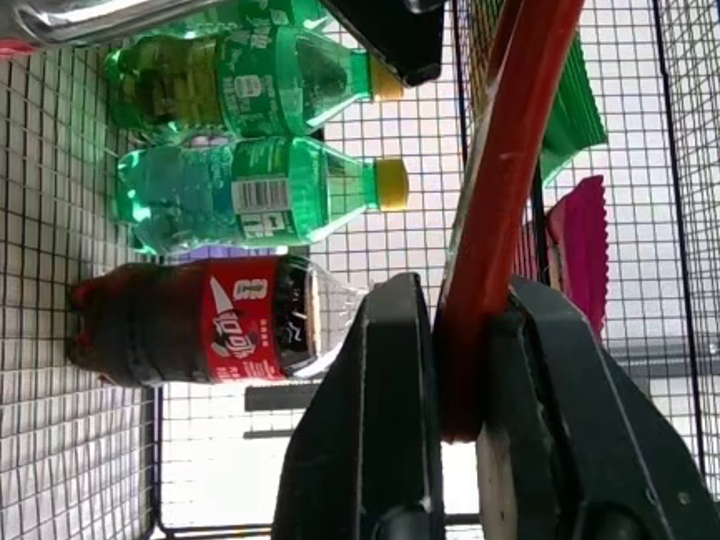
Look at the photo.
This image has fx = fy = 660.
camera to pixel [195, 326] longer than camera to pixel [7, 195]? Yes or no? yes
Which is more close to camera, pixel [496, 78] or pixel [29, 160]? pixel [496, 78]
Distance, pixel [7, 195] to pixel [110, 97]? 11.5 centimeters
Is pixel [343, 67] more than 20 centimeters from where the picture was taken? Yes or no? yes
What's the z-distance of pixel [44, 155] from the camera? 28.9 centimeters
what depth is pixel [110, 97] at 35.6 centimeters
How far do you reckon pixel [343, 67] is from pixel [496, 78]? 29.1 centimeters
